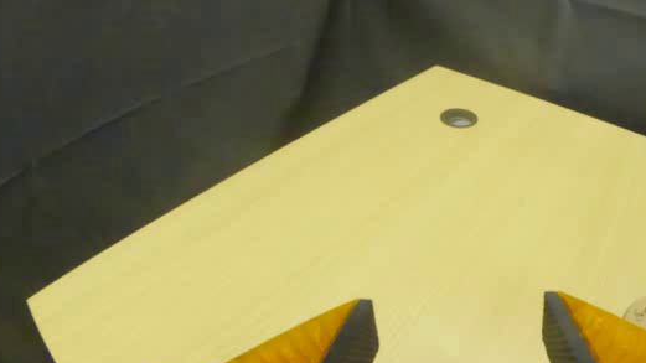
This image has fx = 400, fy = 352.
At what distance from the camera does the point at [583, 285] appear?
about 342 mm
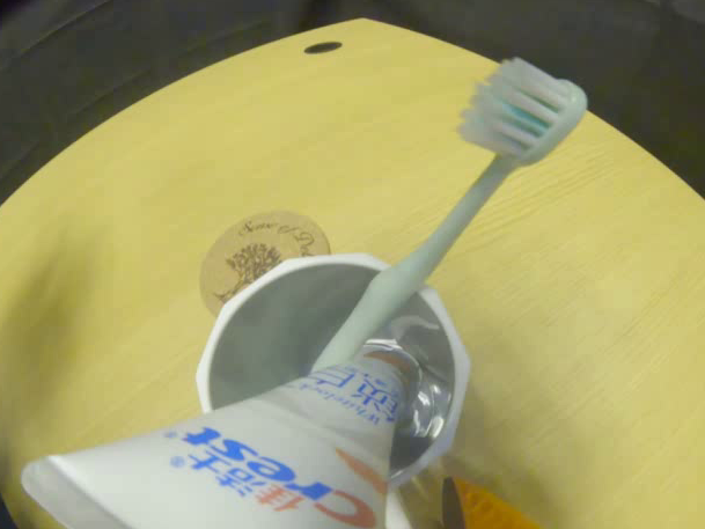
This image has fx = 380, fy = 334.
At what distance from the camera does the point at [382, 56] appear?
about 505 mm
